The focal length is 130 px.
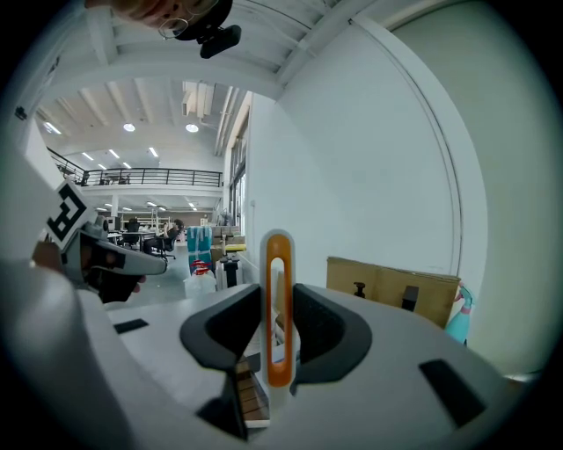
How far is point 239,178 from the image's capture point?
3.688 m

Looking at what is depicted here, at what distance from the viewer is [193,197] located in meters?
4.873

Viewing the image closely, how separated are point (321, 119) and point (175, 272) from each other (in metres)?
2.965

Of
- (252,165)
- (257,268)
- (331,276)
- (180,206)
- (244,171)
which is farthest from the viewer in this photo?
(180,206)

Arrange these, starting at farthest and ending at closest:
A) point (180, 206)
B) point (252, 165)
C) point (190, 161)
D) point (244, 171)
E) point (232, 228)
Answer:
point (180, 206) > point (190, 161) > point (244, 171) > point (232, 228) > point (252, 165)

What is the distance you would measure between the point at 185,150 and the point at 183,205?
238.5 centimetres

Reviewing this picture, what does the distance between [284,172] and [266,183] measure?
1.198 feet

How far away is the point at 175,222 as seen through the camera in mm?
2697

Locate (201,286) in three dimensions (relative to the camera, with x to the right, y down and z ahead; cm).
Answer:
(-65.5, 52.1, 93.9)

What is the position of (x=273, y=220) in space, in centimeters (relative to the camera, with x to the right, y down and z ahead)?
(-8.4, -3.5, 131.4)

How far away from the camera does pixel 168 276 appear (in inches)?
70.01

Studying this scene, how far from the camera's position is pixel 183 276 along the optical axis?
1869 mm

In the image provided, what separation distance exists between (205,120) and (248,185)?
432.8 centimetres

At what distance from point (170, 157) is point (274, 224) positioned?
5901 millimetres

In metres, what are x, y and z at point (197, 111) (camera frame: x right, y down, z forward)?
(-2.822, -3.784, 3.218)

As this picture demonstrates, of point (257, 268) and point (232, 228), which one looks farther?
point (232, 228)

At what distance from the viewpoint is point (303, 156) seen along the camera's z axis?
2.997 feet

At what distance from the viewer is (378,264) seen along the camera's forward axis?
47.7 cm

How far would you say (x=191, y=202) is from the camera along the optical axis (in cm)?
516.0

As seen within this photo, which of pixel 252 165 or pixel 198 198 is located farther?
pixel 198 198

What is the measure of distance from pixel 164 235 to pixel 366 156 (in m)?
3.611

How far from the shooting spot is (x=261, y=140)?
1618 mm

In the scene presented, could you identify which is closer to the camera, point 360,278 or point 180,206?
point 360,278
